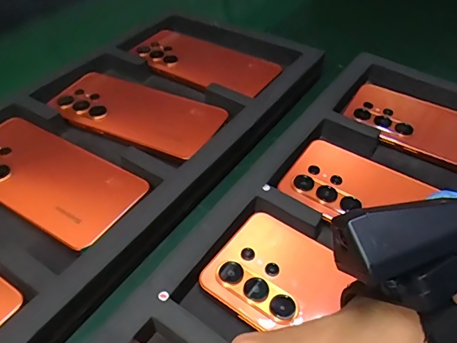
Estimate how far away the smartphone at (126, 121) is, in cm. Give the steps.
Edges: (61, 91), (212, 136)
Actual span parallel to the image plane ≈ 15.2 cm
Span in the image = √((212 - 61)² + (136 - 91)²) = 158 px
Focal length ≈ 410 px
Depth = focal length × actual span / span in the image = 410 × 15.2 / 158 = 39.4 cm
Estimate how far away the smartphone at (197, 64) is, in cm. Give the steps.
Edges: (139, 43), (268, 84)
Actual span parallel to the image plane ≈ 15.3 cm
Span in the image = √((268 - 139)² + (84 - 43)²) = 135 px
Depth = focal length × actual span / span in the image = 410 × 15.3 / 135 = 46.5 cm
